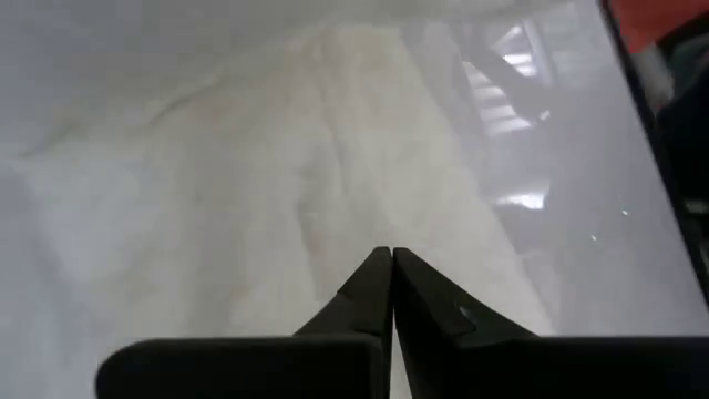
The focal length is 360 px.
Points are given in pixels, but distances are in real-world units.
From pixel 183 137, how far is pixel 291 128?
57mm

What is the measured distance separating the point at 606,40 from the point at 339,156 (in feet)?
0.96

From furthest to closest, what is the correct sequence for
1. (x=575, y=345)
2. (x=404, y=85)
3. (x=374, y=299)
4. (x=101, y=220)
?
1. (x=404, y=85)
2. (x=101, y=220)
3. (x=374, y=299)
4. (x=575, y=345)

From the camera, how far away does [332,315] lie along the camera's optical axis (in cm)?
6.6

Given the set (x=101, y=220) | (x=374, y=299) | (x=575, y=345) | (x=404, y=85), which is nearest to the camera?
(x=575, y=345)

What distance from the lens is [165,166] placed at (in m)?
0.18

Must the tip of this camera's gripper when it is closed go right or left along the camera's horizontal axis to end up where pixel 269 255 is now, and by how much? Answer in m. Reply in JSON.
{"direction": "left", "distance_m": 0.056}

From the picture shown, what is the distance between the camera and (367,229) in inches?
8.20

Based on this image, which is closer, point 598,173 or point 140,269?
point 140,269

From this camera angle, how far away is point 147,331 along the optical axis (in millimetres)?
160

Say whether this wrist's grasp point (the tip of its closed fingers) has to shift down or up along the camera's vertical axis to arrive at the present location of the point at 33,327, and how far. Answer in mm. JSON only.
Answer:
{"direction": "down", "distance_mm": 32}

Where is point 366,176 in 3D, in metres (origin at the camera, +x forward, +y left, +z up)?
(0.215, -0.005, 0.016)

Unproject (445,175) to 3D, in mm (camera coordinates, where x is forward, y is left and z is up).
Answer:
(235, -58, 18)

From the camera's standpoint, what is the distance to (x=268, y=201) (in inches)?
7.56

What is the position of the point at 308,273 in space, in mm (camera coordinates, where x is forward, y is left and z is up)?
(191, 26, -37)

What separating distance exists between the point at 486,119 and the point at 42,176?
259 millimetres

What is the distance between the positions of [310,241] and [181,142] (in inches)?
3.30

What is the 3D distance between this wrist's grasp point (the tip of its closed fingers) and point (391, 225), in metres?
0.10

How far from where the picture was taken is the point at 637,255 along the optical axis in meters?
0.28

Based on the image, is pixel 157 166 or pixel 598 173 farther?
pixel 598 173

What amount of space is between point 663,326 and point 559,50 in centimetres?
23.6

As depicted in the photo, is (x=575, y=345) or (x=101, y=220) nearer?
(x=575, y=345)

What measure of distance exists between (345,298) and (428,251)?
153 millimetres

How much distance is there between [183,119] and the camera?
18.5cm

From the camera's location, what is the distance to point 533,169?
0.864ft

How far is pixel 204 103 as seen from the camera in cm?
19.2

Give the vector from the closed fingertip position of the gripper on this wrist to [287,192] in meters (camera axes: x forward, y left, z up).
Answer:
(0.087, 0.048, 0.025)
